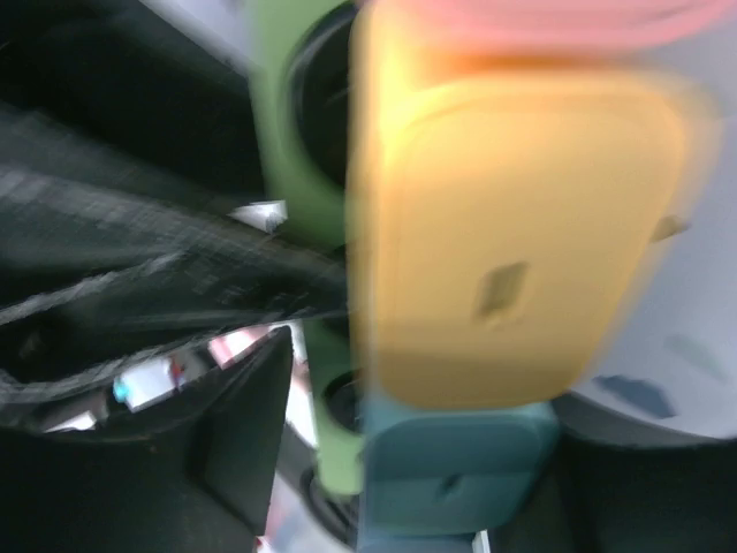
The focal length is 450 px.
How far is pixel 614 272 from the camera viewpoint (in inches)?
2.05

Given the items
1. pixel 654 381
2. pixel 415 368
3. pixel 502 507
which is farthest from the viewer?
pixel 654 381

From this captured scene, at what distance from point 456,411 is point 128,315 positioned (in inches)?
2.90

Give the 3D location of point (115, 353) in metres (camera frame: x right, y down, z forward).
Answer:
(-0.059, 0.016, 0.101)

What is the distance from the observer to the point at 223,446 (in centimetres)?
8.3

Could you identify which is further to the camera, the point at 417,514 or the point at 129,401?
the point at 129,401

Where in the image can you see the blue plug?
(454, 472)

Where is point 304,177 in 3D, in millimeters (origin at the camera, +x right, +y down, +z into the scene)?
(-15, -21, 91)

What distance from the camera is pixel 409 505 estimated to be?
0.083 m

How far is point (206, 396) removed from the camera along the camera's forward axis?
88 millimetres

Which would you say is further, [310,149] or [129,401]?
[129,401]

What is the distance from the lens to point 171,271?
87 mm

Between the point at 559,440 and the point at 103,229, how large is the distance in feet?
0.268

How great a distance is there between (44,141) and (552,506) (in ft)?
0.318

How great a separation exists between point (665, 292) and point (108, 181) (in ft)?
0.369

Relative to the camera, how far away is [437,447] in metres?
0.071

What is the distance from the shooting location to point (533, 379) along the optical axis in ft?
0.208

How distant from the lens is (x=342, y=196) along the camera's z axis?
9.4 centimetres

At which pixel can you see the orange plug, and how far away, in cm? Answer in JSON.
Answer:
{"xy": [506, 252], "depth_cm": 5.1}
